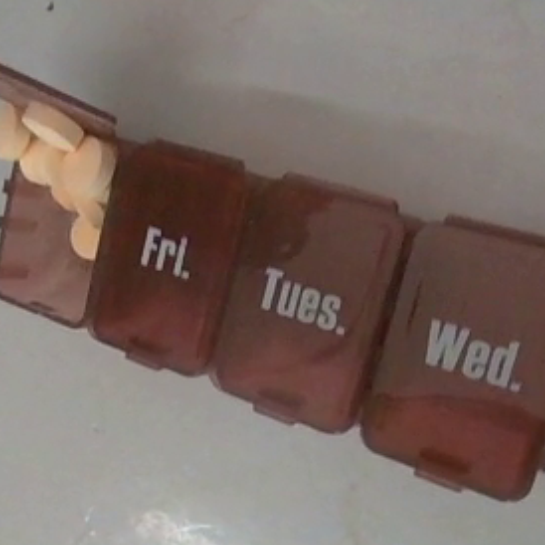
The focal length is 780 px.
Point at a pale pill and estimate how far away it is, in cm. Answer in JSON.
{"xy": [52, 124], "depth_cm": 13.9}
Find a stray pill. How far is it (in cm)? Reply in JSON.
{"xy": [8, 138], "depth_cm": 14.9}
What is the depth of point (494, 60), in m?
0.133
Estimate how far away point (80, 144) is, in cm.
14.5
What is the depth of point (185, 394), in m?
0.167
